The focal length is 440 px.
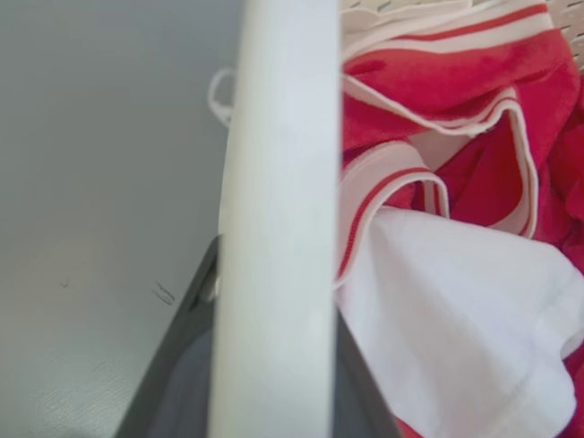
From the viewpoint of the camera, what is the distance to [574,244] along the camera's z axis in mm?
166

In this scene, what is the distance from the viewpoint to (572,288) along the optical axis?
144mm

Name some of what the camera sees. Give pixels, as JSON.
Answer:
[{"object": "white handle", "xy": [271, 271]}]

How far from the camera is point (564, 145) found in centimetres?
17.0

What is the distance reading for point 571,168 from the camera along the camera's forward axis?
0.167m

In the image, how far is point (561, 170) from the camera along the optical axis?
0.170 metres
